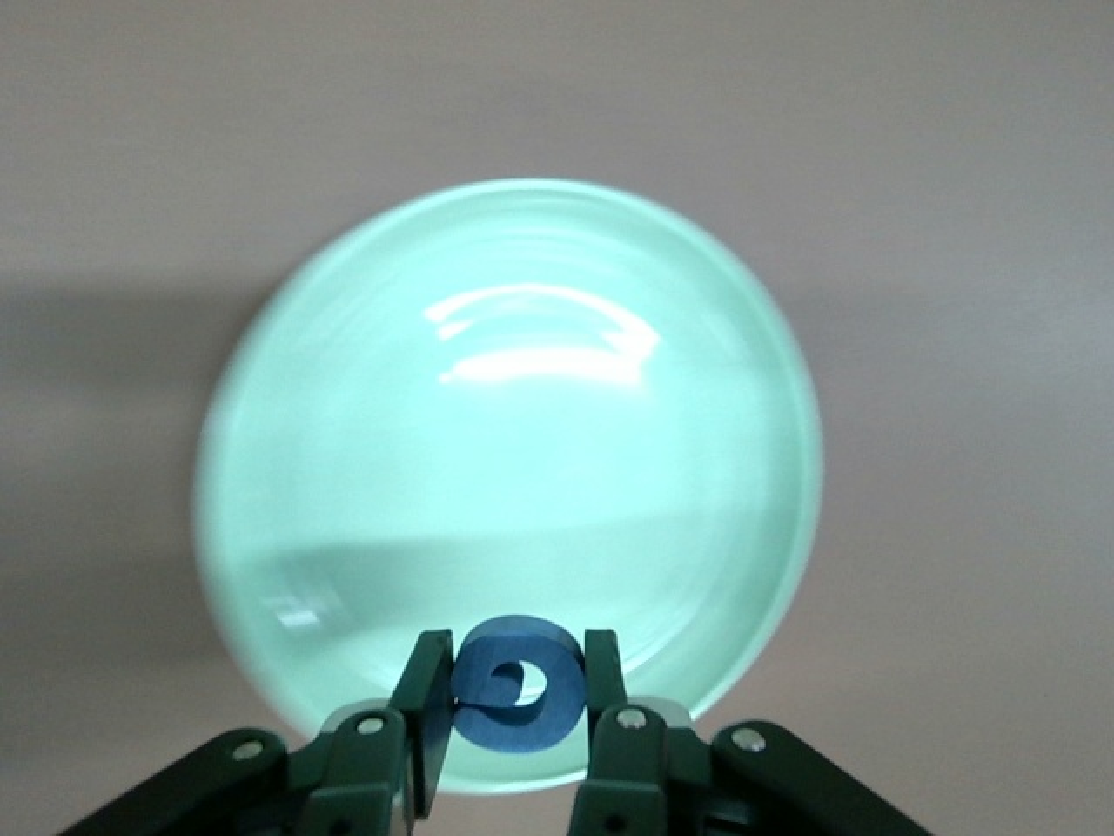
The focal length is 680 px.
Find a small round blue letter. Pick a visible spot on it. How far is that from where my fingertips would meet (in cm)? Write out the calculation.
Where the fingertips would meet: at (517, 666), depth ≈ 16.4 cm
Small round blue letter: at (496, 716), depth ≈ 14.6 cm
Ahead = object depth - fingertip depth = 14.6 - 16.4 = -1.8 cm
Right of the fingertips ≈ -0.3 cm
Down from the fingertips ≈ 0.5 cm
Distance = √(ahead² + right² + down²) = √((-1.8)² + (-0.3)² + 0.5²) = 1.9 cm
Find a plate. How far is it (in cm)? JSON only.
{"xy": [505, 436], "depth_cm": 22.3}
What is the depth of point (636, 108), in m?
0.23
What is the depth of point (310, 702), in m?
0.20
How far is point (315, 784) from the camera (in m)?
0.11
